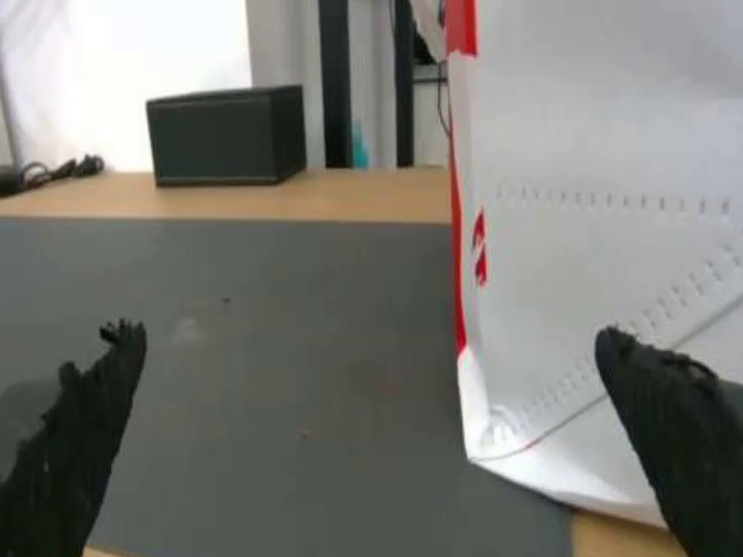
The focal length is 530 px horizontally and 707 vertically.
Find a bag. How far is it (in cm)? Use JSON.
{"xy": [651, 129], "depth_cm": 17.9}
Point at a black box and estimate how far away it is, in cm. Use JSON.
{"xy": [240, 137], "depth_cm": 74.4}
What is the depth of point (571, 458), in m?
0.221
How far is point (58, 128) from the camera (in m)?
1.008
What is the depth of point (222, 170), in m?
0.769
